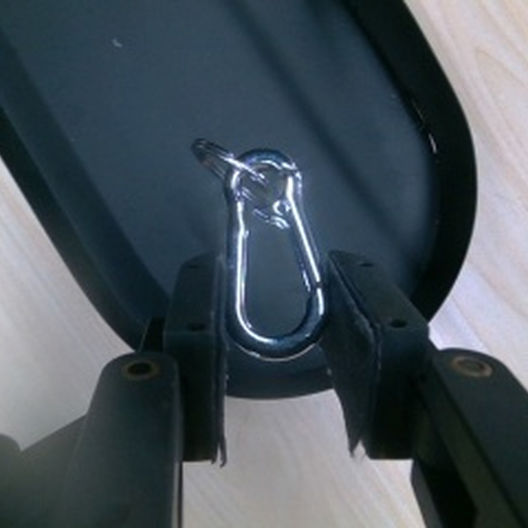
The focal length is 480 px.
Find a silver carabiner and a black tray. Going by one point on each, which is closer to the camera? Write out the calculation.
Silver carabiner: at (260, 174), depth ~ 11.0 cm
Black tray: at (102, 82), depth ~ 20.2 cm
Depths: 11.0 < 20.2
Closer to the camera: silver carabiner
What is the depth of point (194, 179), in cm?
20.3
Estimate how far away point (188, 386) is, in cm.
7.7
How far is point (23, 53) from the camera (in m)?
0.20
